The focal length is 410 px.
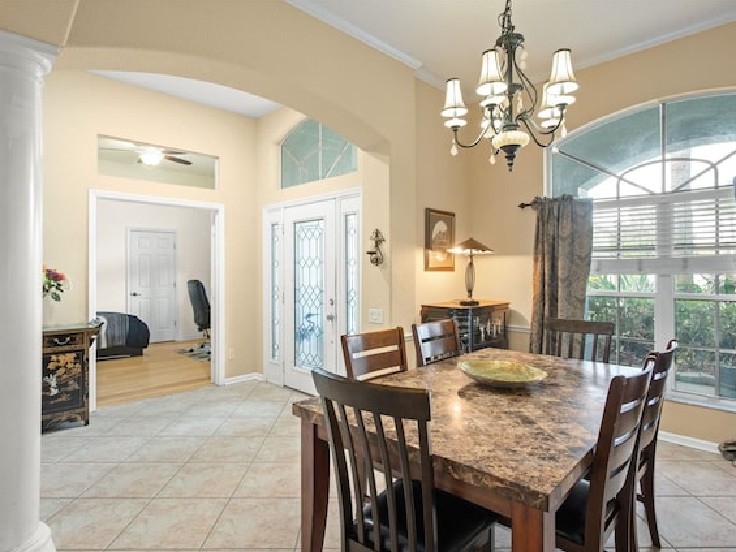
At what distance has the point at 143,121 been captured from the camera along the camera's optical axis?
13.6 feet

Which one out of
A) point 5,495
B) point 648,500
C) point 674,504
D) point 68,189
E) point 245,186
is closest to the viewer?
point 5,495

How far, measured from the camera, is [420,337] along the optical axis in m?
2.42

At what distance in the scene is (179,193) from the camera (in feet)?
14.4

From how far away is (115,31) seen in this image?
2.08 meters

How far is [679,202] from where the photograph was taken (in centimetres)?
314

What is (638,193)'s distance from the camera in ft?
10.9

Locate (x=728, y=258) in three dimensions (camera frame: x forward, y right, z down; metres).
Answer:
(2.93, 2.60, -0.13)

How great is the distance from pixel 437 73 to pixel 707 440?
145 inches

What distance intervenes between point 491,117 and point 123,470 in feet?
10.3

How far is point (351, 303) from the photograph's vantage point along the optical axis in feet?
13.0

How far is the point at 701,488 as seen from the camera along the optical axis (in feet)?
8.11

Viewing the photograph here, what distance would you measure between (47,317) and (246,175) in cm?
247

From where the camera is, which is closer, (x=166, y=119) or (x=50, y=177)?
(x=50, y=177)

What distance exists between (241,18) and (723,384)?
4194 mm

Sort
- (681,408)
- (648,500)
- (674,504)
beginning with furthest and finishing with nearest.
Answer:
1. (681,408)
2. (674,504)
3. (648,500)

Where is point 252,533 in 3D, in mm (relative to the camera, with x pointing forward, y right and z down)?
(2085, -590, 1311)

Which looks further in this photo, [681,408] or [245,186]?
[245,186]

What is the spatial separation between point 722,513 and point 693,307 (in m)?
1.50

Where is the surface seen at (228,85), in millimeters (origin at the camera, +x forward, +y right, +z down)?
(2717, -925, -1268)

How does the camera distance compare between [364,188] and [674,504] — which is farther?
[364,188]

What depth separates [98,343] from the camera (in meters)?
5.81

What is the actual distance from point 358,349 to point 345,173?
237 centimetres
